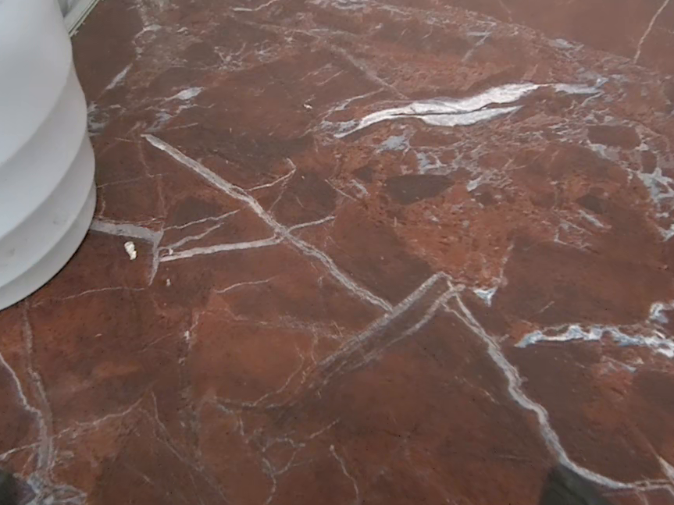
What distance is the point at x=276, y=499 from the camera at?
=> approx. 162 millimeters
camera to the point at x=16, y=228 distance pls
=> approx. 160 millimeters
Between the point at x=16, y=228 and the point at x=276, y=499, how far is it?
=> approx. 114 millimeters
